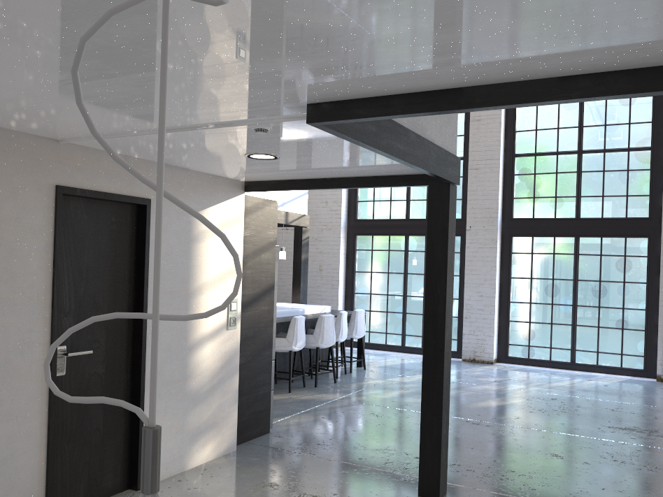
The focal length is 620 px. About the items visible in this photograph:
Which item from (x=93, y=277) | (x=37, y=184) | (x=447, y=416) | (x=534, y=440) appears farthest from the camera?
(x=534, y=440)

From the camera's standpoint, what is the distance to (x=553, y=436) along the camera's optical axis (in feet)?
19.6

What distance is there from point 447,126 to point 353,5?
2.71m

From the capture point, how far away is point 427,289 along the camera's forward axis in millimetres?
4329

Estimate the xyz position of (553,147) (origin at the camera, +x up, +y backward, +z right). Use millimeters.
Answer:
(1710, -10485, 3749)

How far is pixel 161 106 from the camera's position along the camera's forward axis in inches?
15.4

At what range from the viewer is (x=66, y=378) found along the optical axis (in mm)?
3816

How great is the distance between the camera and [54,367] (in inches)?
144

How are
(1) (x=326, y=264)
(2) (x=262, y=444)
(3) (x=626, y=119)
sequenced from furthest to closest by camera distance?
(1) (x=326, y=264)
(3) (x=626, y=119)
(2) (x=262, y=444)

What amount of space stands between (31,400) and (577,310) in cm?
881

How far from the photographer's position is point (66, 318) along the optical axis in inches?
150

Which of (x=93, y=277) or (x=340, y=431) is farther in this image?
(x=340, y=431)

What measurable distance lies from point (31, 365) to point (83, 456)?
2.53 feet

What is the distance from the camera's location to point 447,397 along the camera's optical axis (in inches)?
170

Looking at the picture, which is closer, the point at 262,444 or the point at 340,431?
the point at 262,444

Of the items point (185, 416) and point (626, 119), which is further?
point (626, 119)

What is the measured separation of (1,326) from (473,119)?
9.00m

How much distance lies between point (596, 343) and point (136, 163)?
8363 mm

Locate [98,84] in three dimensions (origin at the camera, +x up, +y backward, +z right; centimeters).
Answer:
(65, -248, -92)

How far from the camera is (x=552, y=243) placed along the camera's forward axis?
1042cm

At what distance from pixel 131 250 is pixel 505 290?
783cm

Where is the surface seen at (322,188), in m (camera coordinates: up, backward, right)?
(0.47, -4.91, -0.07)

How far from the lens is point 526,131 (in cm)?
1070
